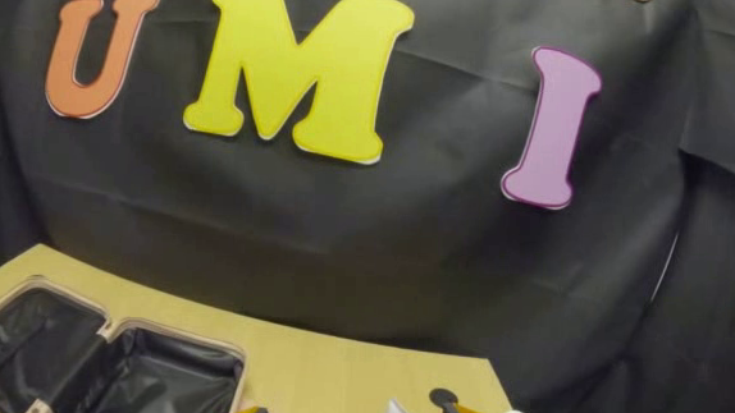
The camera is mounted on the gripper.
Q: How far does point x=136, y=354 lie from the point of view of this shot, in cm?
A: Depth: 53.9 centimetres.
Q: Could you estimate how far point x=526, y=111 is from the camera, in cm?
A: The depth is 70.5 centimetres.
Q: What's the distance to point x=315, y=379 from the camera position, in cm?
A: About 64.6 centimetres from the camera.
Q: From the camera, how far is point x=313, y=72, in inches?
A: Point x=313, y=72 sits about 27.2 inches away.
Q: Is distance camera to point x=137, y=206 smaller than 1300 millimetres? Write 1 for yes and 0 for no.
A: 1
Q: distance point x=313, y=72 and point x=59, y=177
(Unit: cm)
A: My estimate is 59.8 centimetres.
